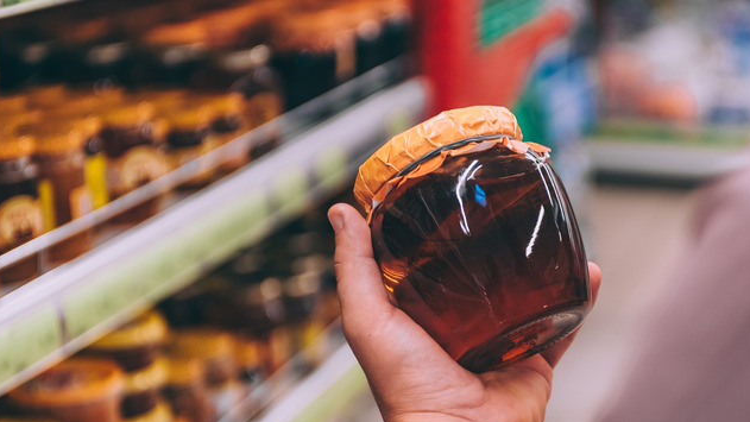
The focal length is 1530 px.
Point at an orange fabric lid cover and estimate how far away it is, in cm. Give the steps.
Location: (428, 143)
Endpoints: (357, 178), (509, 112)
Size in pixels = sqrt((509 - 357)^2 + (178 - 112)^2) = 166 px
Real size: about 8.2 cm
Depth = focal length * real size / size in pixels = 1530 * 8.2 / 166 = 75.6 cm
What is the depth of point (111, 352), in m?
1.080
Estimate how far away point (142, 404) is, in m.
1.086
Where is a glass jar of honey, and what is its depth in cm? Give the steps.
Location: (476, 238)
Endpoints: (416, 126), (537, 352)
Size in pixels = sqrt((537 - 416)^2 + (352 - 126)^2) = 256 px
Real size: about 12.5 cm
Depth = focal length * real size / size in pixels = 1530 * 12.5 / 256 = 74.7 cm
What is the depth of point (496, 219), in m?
0.739
